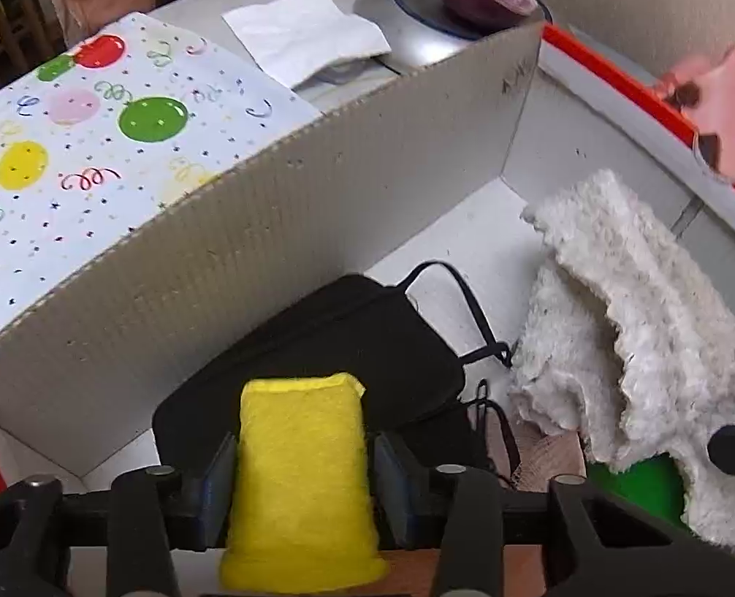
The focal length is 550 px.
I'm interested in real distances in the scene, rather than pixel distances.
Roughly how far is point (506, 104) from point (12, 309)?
10.51 inches

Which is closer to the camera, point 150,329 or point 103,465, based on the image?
point 150,329

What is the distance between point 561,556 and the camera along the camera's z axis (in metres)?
0.075

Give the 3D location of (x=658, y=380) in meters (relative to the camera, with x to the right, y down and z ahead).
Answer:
(0.089, 0.024, 0.148)

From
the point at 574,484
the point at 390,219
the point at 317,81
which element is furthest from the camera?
the point at 317,81

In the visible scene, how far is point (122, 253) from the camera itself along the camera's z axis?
13.9 cm

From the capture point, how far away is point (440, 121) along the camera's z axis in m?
0.216

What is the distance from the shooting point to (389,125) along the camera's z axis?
19.3 cm

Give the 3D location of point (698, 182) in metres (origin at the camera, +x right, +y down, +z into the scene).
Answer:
(0.141, -0.049, 0.197)

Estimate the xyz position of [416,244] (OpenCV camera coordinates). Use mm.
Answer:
(25, -27, 272)

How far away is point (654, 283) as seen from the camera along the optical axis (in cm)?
16.3

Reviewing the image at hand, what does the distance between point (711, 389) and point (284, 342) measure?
154 millimetres

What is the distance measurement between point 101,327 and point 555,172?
22.4cm

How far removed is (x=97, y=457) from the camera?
0.641 feet

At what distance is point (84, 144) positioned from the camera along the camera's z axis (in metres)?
0.298

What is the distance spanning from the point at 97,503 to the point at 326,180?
0.135 m

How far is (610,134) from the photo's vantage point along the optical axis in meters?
0.223

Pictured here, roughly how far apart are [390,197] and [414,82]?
5.5 centimetres

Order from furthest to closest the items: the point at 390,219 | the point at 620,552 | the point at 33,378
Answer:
1. the point at 390,219
2. the point at 33,378
3. the point at 620,552

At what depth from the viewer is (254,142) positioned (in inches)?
11.99

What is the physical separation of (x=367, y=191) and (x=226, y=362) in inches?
3.42

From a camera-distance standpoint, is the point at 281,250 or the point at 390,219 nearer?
the point at 281,250

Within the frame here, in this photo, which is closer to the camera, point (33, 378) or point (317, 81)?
point (33, 378)
